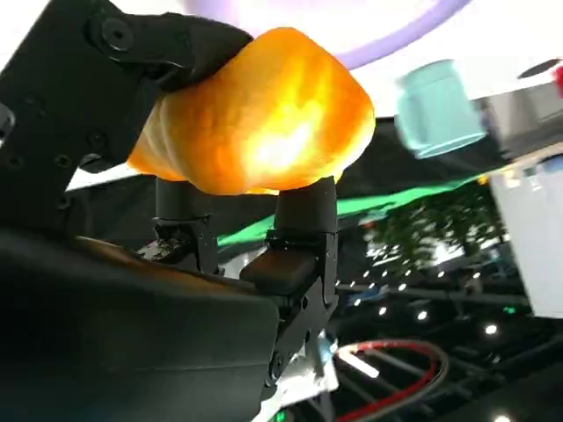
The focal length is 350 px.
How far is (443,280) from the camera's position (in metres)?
4.557

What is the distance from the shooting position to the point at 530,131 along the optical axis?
5.683ft

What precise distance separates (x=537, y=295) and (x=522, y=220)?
50.6 cm

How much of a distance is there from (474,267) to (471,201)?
3.696 ft

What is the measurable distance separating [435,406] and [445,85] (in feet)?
13.660

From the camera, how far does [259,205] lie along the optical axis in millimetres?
828

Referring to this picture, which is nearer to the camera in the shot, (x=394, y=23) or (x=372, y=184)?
(x=394, y=23)

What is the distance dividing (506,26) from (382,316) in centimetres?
506.4

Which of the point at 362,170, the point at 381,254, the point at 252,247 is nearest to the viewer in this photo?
the point at 362,170

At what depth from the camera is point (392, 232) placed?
4106 millimetres

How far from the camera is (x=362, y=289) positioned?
5.231 m

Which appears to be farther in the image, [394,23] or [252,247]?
[252,247]

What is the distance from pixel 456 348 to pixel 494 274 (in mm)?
1041

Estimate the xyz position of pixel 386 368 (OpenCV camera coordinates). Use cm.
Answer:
(143.0, 211.6, 468.1)

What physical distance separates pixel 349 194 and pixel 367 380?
4364mm

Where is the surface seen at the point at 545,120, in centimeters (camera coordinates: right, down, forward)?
(130.2, -46.3, 168.2)

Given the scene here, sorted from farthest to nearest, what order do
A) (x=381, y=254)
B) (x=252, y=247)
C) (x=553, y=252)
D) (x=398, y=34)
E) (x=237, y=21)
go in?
(x=381, y=254)
(x=553, y=252)
(x=252, y=247)
(x=398, y=34)
(x=237, y=21)

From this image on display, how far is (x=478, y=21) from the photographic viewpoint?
0.317 meters

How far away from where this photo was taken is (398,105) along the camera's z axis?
1.387 feet

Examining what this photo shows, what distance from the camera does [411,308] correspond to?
475.5 cm

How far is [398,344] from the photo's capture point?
4757 millimetres

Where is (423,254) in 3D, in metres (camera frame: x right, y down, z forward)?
(1.660, 0.472, 4.031)

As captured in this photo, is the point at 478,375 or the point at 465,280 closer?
the point at 478,375
